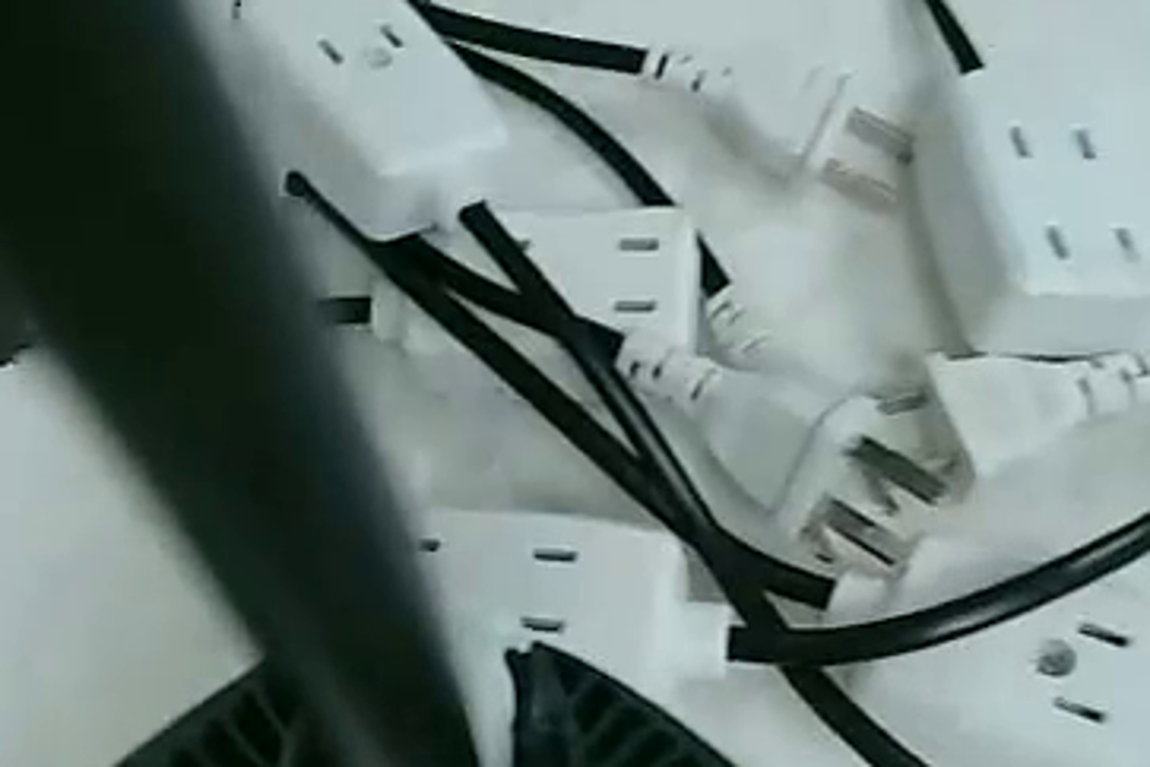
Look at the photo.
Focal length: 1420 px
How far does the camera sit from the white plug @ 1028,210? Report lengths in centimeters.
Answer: approximately 22.8 cm
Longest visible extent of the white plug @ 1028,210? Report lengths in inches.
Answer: approximately 1.9 in
